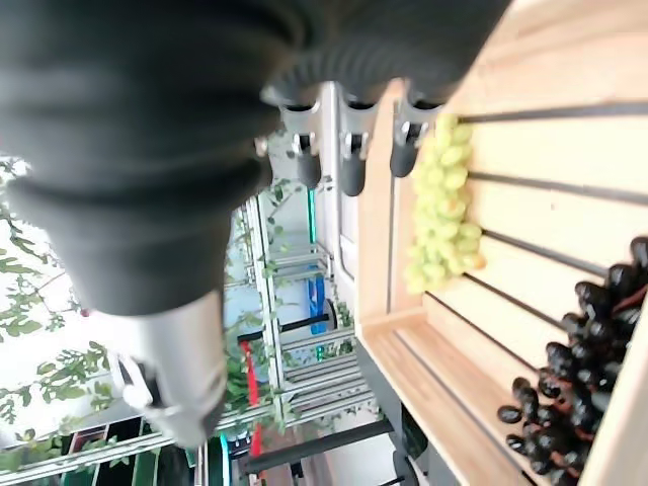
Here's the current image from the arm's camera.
**Is the surface at (x=611, y=112) further away from the camera than the surface at (x=270, y=133)?**
yes

**What distance is there between the surface at (x=611, y=112) and the surface at (x=198, y=300) (cm)?**
roughly 29.9 centimetres

**Can you tell me whether the surface at (x=198, y=300) or the surface at (x=513, y=51) is closer to the camera?**
the surface at (x=198, y=300)

**What's the camera depth reading for the surface at (x=380, y=295) (cm)?**
roughly 46.7 centimetres

**how far between the surface at (x=513, y=51) and the surface at (x=611, y=102)
Use cm.**
roughly 10.3 centimetres

**What is the direct line distance between the surface at (x=567, y=394) and the surface at (x=380, y=295) (cm)?**
roughly 25.5 centimetres

**What's the range from the camera to the surface at (x=567, y=394) (cm)?**
roughly 22.9 centimetres

**What's the z-distance of the surface at (x=611, y=102) from the camera (cm)?**
roughly 21.7 centimetres

